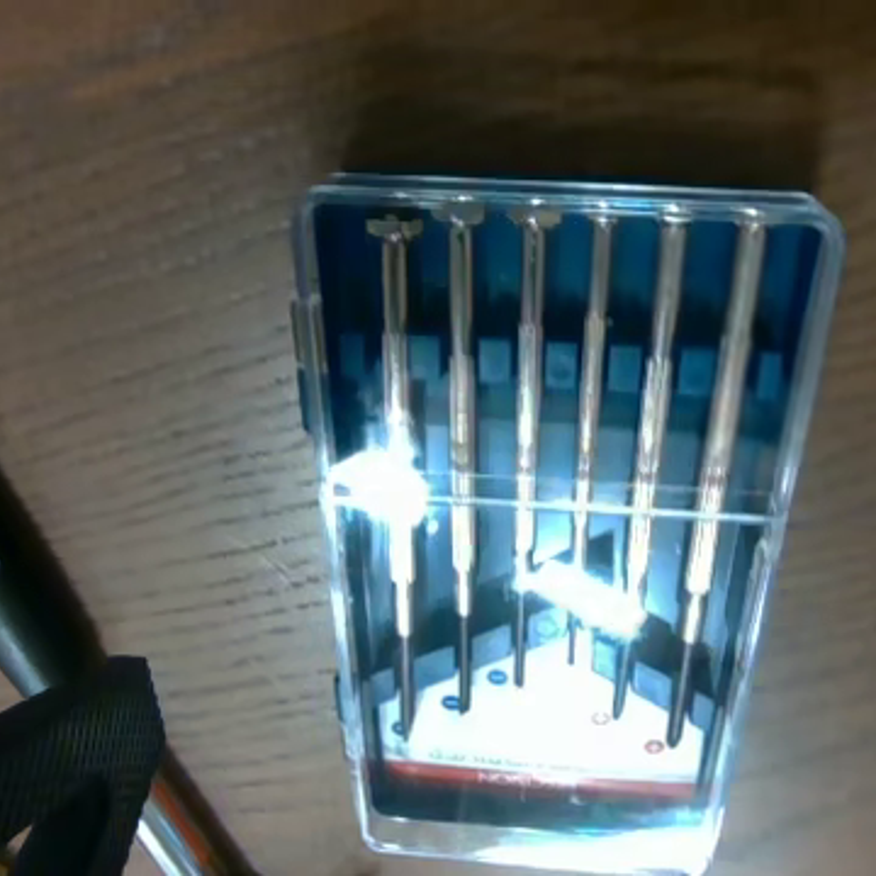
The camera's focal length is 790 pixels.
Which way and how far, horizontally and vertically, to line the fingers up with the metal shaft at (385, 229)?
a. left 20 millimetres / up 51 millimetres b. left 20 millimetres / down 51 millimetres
a
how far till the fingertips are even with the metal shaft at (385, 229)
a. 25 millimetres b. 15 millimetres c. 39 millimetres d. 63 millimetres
c
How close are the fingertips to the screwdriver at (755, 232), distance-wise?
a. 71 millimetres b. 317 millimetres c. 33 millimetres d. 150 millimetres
a
